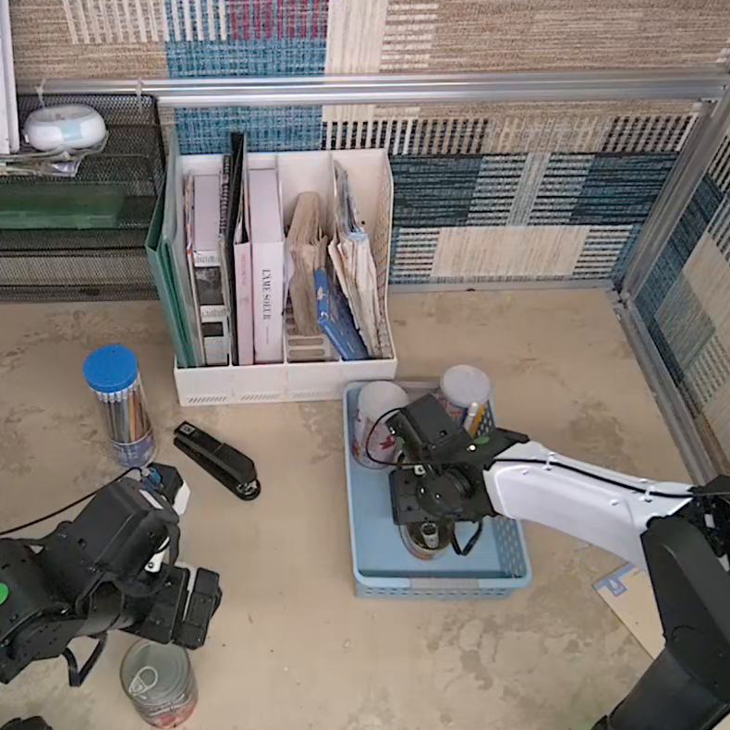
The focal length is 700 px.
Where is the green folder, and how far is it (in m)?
(168, 239), 0.849 m
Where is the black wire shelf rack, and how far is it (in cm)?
(59, 226), 94.2 cm
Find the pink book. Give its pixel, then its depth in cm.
(261, 313), 101.3 cm
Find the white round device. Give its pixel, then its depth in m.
(56, 127), 0.874 m
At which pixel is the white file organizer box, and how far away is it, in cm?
(286, 264), 95.7 cm
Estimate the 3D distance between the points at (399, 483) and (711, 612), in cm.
41.3
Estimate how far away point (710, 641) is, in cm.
47.1
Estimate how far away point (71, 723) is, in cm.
80.6
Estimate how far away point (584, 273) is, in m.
1.26
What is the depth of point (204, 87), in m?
1.00
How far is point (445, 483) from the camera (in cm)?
69.3
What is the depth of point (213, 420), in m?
1.06
